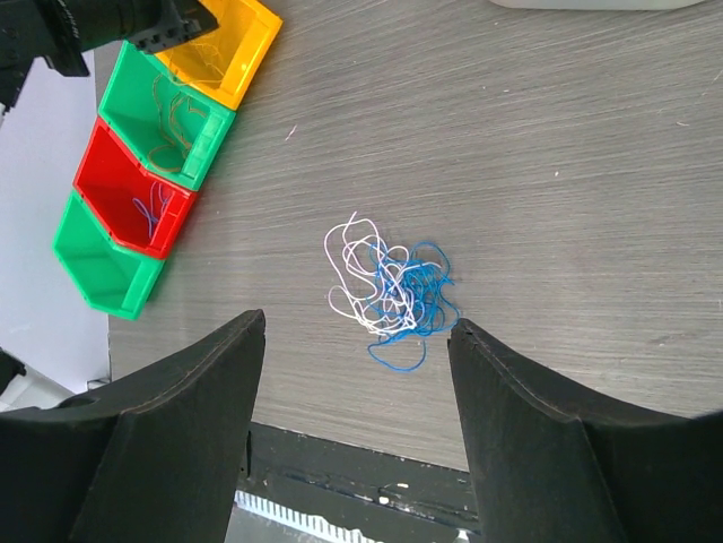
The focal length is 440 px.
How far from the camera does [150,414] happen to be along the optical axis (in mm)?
71

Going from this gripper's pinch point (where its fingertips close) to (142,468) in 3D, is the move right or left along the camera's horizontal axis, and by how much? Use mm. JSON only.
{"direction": "left", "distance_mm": 32}

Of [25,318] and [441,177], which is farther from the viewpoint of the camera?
[25,318]

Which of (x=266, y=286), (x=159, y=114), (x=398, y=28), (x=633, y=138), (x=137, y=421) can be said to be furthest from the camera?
(x=159, y=114)

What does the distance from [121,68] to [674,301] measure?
0.682m

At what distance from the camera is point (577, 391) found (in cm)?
8.5

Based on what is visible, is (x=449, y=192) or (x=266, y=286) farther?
(x=266, y=286)

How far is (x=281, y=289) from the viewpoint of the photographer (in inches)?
22.01

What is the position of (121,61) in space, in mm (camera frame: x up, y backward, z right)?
(276, -577, -319)

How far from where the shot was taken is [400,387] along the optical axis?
1.577ft

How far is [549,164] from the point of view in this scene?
392 millimetres

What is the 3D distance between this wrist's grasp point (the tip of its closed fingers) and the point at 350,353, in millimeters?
370

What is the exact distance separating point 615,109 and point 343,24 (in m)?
0.299

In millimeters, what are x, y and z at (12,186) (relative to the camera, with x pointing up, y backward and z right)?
(138, -710, -568)

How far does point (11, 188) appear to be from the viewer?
70.8 centimetres

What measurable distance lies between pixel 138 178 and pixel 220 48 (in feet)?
0.804

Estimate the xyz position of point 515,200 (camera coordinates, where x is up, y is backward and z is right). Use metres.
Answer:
(0.065, -0.409, 0.141)

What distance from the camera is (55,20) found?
33.0 centimetres

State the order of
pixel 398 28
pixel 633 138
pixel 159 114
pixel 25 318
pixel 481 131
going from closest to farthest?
pixel 633 138 → pixel 481 131 → pixel 398 28 → pixel 159 114 → pixel 25 318

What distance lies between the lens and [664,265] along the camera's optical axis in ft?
1.156

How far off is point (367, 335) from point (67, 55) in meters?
0.373

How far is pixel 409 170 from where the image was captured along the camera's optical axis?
46.1 centimetres

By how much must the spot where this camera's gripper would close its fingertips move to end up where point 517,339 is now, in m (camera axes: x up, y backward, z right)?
(-0.047, -0.265, 0.148)

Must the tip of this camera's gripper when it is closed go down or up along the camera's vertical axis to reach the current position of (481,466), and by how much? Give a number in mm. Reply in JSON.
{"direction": "down", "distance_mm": 30}

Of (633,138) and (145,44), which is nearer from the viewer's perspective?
(633,138)

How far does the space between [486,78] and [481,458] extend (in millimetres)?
392

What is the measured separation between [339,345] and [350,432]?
103 mm
